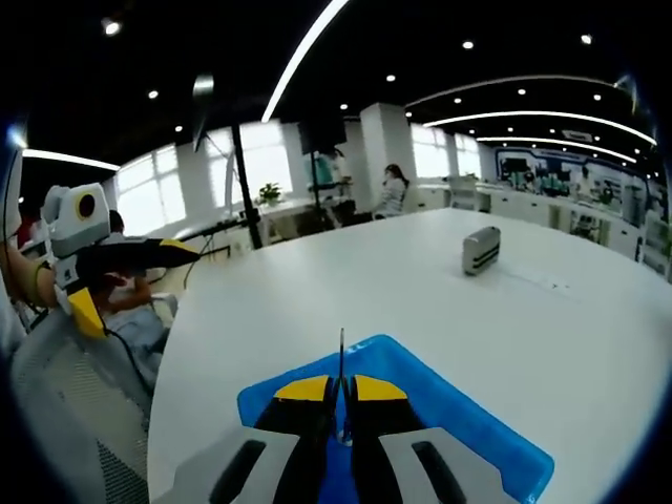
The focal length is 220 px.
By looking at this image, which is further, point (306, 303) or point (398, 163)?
point (398, 163)

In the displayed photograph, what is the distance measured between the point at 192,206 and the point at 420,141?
16.691 ft

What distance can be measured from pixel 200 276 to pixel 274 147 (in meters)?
4.06

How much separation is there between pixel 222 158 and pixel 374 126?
2886mm

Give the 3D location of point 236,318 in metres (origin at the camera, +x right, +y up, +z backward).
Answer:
(-0.157, -0.077, -0.311)

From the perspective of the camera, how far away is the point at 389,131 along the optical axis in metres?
3.38

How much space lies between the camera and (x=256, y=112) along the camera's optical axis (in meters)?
3.14

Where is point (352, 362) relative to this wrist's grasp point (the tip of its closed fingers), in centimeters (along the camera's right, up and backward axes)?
(0.6, -1.0, -3.2)

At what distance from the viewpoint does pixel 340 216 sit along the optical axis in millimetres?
2419

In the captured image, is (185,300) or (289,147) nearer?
(185,300)

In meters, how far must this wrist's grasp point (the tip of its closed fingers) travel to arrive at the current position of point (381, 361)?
0.04

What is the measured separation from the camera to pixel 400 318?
26.8cm

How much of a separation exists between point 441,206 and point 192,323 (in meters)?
3.20

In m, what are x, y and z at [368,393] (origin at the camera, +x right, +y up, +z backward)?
(0.013, -0.053, -0.084)

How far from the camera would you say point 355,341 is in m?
0.24

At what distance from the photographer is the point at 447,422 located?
104 mm

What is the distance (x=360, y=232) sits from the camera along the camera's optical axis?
706 mm

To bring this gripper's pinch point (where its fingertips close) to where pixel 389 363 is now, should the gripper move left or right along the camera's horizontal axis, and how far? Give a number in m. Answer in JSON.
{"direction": "right", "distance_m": 0.034}

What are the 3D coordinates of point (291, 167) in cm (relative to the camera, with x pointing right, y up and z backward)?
(-92.7, 198.4, -397.0)

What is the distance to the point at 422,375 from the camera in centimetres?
12.5

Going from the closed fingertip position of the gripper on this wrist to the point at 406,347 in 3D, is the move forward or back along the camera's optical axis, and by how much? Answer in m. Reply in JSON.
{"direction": "forward", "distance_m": 0.094}

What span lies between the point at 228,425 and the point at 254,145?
4470 millimetres

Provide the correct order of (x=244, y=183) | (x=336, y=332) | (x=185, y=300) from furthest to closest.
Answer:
(x=244, y=183) > (x=185, y=300) > (x=336, y=332)

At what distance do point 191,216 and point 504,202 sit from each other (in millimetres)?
4849

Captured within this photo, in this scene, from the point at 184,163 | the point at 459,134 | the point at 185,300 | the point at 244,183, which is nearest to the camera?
the point at 185,300

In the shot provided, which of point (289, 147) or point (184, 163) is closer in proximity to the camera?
point (184, 163)

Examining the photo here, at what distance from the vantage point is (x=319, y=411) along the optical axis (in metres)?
0.07
